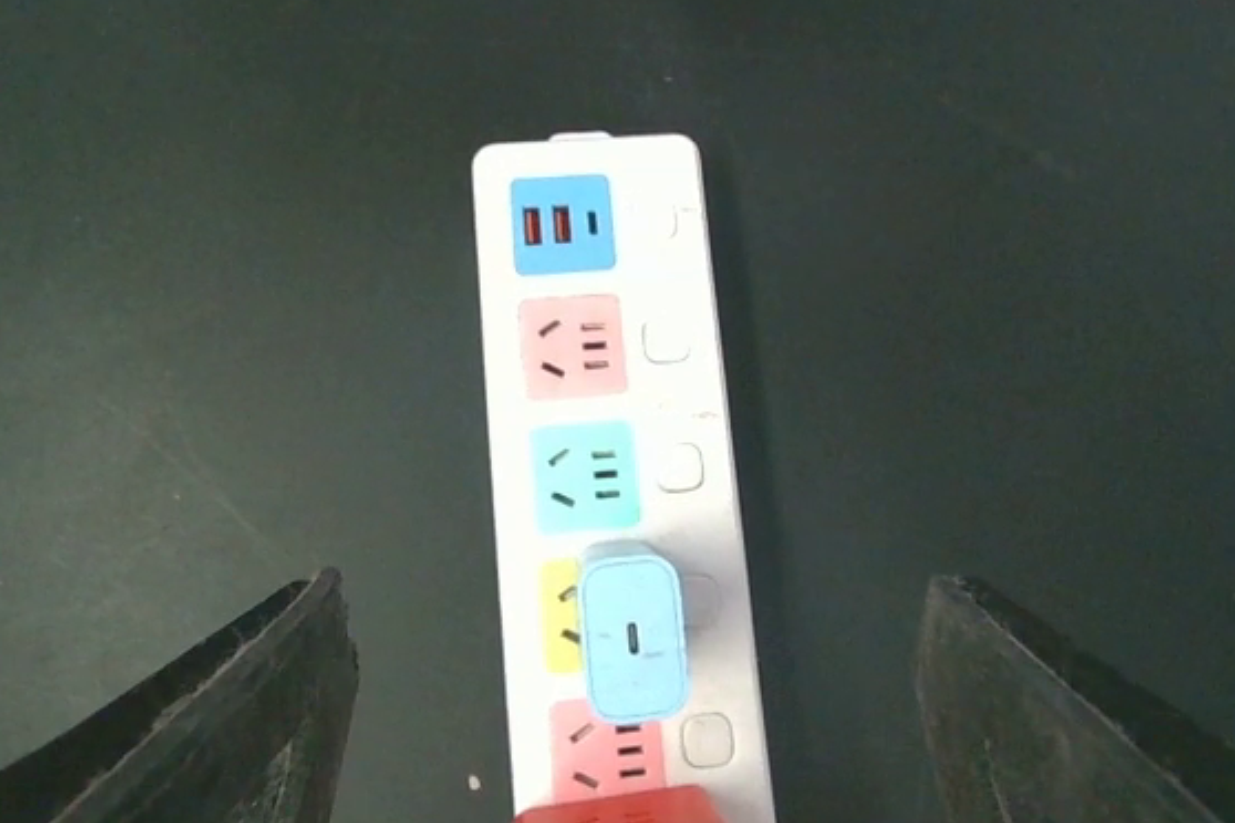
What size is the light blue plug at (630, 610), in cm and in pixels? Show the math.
True span: about 4.5 cm
Endpoints: (625, 543), (640, 722)
Span in pixels = sqrt((640 - 625)^2 + (722 - 543)^2) = 180 px
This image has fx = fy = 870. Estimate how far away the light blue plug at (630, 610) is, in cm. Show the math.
Depth = focal length * true span / span in pixels = 870 * 4.5 / 180 = 21.8 cm
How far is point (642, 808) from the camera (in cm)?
24.6
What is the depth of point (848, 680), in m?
0.297
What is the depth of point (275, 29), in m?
0.326
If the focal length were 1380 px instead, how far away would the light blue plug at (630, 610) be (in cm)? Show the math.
Depth = focal length * true span / span in pixels = 1380 * 4.5 / 180 = 34.5 cm
